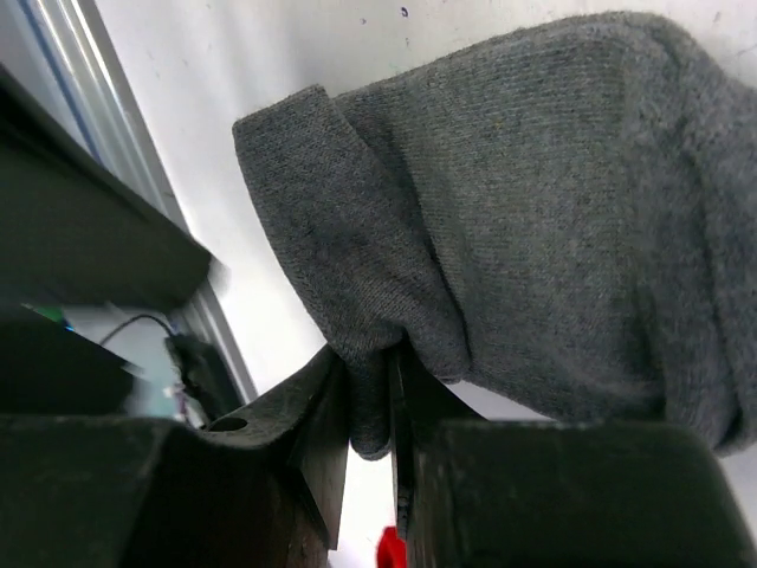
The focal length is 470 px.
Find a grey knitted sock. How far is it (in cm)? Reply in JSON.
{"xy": [529, 204], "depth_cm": 9.7}
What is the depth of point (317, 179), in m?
0.112
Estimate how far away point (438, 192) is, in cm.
11.3
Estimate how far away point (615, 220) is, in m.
0.086
